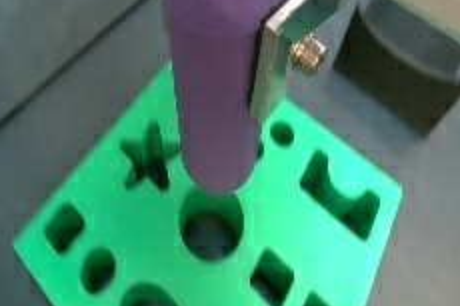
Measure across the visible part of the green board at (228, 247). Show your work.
True span ~ 24.7 cm
Edges: (57, 191), (368, 294)
Span in the image = sqrt((368 - 57)**2 + (294 - 191)**2) = 328 px
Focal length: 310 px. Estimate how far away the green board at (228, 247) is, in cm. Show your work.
Depth = focal length * true span / span in the image = 310 * 24.7 / 328 = 23.3 cm
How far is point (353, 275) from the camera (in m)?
0.23
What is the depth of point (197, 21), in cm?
11.1
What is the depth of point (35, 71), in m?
0.35
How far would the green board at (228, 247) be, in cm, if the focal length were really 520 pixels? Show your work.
Depth = focal length * true span / span in the image = 520 * 24.7 / 328 = 39.2 cm
